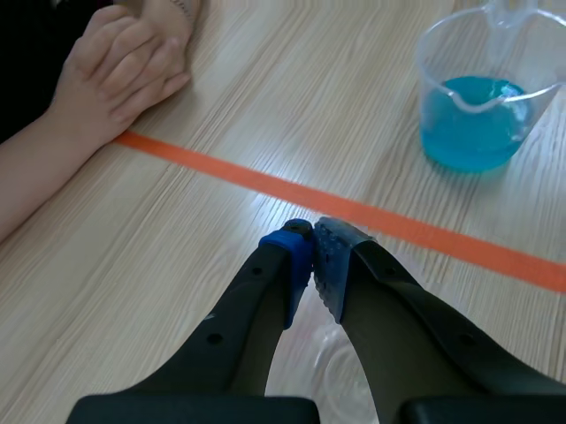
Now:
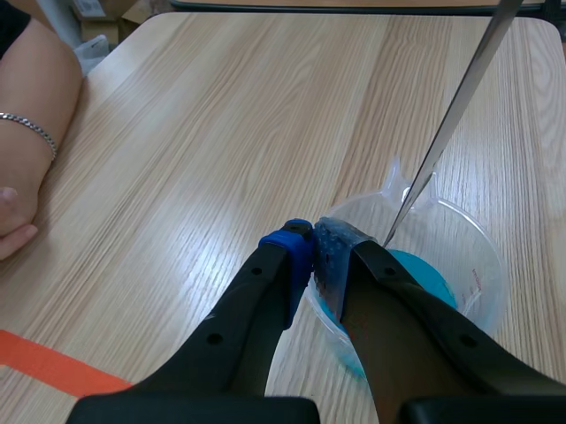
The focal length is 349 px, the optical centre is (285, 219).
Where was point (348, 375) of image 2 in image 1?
[434, 171]
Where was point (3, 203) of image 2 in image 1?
[172, 49]
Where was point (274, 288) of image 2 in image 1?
on the gripper
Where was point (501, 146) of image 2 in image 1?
out of view
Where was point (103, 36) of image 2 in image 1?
out of view
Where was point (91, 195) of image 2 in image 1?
[223, 59]
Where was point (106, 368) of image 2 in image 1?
[247, 165]
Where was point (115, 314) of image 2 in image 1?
[250, 134]
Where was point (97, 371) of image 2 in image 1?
[241, 167]
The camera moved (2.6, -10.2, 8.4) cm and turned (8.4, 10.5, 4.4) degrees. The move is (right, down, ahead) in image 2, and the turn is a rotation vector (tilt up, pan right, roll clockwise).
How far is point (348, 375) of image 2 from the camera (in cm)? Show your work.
In image 1: (434, 171)
Lens distortion: small
Corrected for the turn = (434, 171) rotated by (-8.4, -10.5, -4.4) degrees = (360, 216)
Shift in y = 216 - 375 = -159 px
Pixels from centre = 216 - 219 = -3 px
Depth = (focal length · move down - pixels from centre · move ahead) / shift = (349 · (-10.2) - (-3) · 8.4) / (-159) = (-3559.8 - (-25.2)) / (-159) = -3534.6 / (-159) = 22.2 cm
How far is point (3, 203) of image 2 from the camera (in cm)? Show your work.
In image 1: (172, 49)
Lens distortion: small
Corrected for the turn = (172, 49) rotated by (-8.4, -10.5, -4.4) degrees = (94, 109)
Shift in y = 109 - 203 = -94 px
Pixels from centre = 109 - 219 = -110 px
Depth = (focal length · move down - pixels from centre · move ahead) / shift = (349 · (-10.2) - (-110) · 8.4) / (-94) = (-3559.8 - (-924)) / (-94) = -2635.8 / (-94) = 28.0 cm
